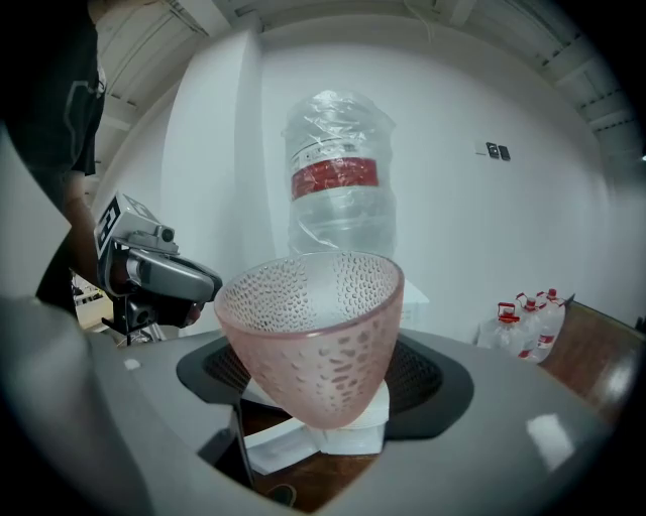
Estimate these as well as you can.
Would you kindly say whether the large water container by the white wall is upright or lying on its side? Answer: It is standing upright.
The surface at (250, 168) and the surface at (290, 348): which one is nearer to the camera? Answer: the surface at (290, 348)
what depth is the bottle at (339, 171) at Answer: 0.273 m
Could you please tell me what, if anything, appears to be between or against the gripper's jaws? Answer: A pink, translucent textured cup appears to be at the gripper's jaws.
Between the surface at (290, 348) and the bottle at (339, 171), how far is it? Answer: 0.304 m
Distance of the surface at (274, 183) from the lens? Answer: 0.721 m
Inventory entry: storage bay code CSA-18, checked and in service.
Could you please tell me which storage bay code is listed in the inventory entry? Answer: CSA-18
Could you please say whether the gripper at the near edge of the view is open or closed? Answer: The gripper appears to be open, with a gap between its jaws.
